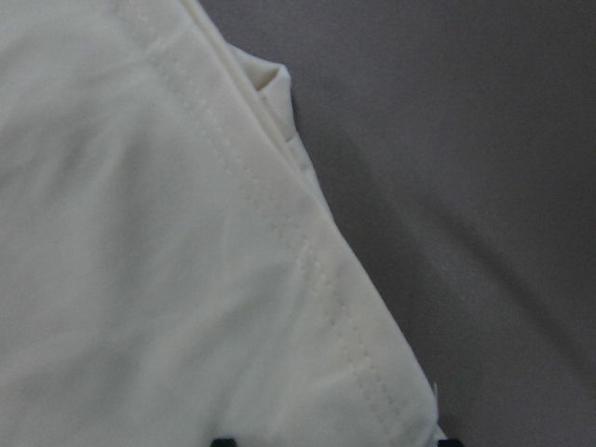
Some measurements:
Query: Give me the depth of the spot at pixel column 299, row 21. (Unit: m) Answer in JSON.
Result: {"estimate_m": 0.140}
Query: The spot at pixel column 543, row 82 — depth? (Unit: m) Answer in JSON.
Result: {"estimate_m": 0.141}
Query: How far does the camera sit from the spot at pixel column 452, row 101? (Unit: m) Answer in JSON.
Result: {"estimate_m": 0.141}
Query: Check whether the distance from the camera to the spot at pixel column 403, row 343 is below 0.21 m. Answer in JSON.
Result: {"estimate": true}
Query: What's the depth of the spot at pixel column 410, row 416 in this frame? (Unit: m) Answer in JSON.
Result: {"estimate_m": 0.128}
